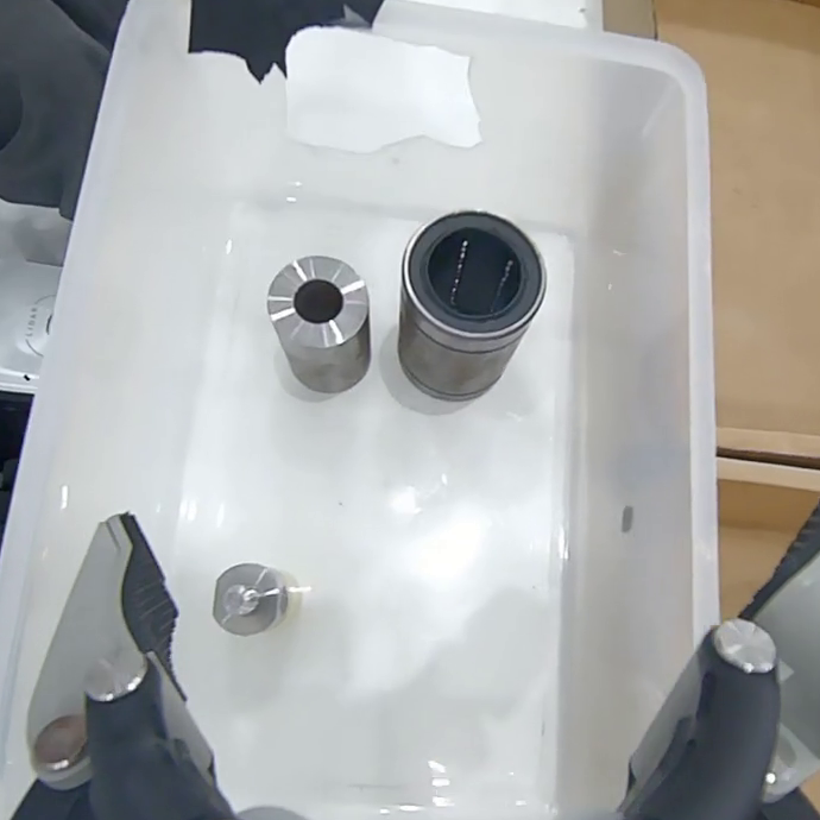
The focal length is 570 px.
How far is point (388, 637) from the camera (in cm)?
24.4
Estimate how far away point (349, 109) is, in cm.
22.2
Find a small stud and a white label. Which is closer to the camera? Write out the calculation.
Small stud: at (251, 601), depth ≈ 19.6 cm
White label: at (379, 100), depth ≈ 21.7 cm
Compare the depths: 19.6 < 21.7
Closer to the camera: small stud
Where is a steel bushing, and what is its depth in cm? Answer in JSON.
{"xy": [317, 320], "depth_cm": 22.5}
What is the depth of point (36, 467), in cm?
14.7
